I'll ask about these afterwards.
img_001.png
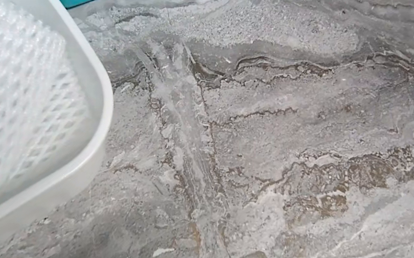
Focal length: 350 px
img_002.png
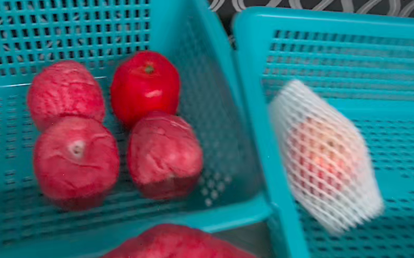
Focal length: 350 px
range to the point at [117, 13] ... 14.3in.
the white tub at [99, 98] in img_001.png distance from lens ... 8.0in.
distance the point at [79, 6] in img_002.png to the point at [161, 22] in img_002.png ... 3.4in.
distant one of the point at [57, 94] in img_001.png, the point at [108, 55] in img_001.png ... The point at [108, 55] in img_001.png.
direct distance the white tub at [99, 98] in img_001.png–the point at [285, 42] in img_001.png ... 7.5in.
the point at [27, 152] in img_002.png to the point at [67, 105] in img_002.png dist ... 2.8in.
